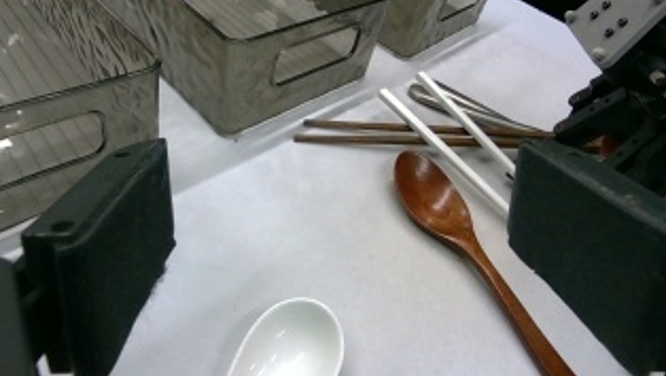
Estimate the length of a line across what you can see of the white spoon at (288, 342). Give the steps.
True size ≈ 4.4 cm
Edges: (242, 342), (342, 342)
Size in pixels = 342 − 242 = 100 px
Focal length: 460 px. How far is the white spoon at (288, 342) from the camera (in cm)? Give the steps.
Distance from the camera = focal length × true size / size in pixels = 460 × 4.4 / 100 = 20.2 cm
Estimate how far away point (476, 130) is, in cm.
34.0
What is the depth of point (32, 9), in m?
0.374
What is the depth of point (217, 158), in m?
0.297
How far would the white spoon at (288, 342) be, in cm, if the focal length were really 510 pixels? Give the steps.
Distance from the camera = focal length × true size / size in pixels = 510 × 4.4 / 100 = 22.4 cm
